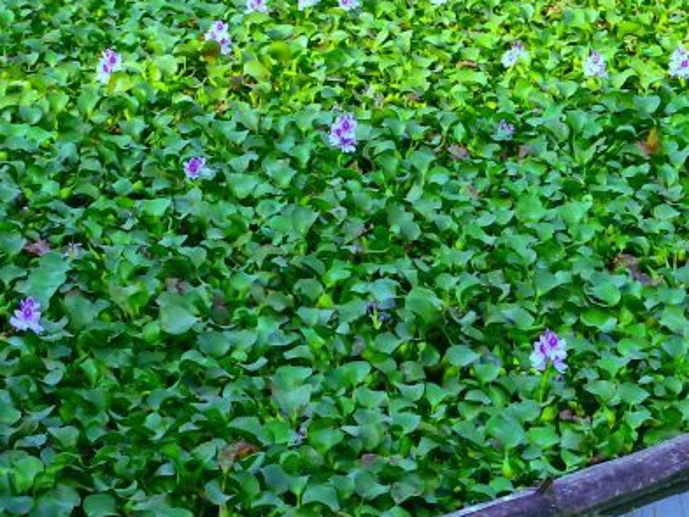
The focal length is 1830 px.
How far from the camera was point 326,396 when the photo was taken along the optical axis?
4.45 m

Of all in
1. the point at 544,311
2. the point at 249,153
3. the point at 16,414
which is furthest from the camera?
the point at 249,153

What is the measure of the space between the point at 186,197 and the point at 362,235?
544 millimetres

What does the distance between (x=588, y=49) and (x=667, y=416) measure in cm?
262

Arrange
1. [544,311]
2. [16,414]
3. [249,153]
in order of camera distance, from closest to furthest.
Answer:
[16,414] → [544,311] → [249,153]

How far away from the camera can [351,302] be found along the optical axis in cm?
488

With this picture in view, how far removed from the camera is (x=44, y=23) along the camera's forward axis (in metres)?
7.16

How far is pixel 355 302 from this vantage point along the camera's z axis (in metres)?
4.86

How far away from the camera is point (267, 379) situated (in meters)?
4.50

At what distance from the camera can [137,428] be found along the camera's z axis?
4.17m

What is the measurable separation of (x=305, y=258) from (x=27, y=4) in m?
2.71

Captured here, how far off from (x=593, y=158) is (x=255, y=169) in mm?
1100

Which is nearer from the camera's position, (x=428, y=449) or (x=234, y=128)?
(x=428, y=449)

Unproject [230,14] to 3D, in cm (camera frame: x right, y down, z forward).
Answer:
(-44, -96, 736)

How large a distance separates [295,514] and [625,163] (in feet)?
7.94

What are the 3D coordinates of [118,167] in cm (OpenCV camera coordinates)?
(-69, -28, 575)

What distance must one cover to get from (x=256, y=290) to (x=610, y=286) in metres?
0.97

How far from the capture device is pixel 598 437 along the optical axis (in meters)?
4.43

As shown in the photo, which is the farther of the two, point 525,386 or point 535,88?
point 535,88

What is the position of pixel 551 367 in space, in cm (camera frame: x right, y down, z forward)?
(53, 28, 467)

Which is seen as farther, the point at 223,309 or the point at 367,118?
the point at 367,118

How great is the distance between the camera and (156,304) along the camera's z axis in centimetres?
488

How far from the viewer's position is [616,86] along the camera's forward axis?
254 inches
